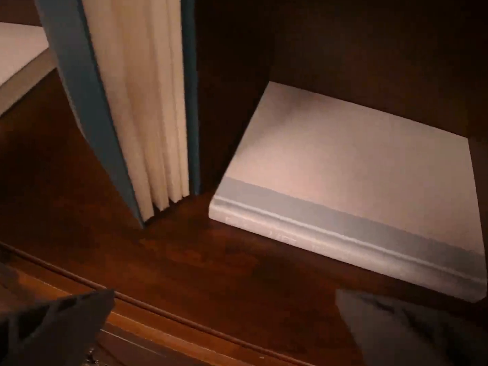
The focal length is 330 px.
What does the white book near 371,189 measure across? My estimate is 23.6 centimetres.
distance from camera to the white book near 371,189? About 29.3 centimetres.
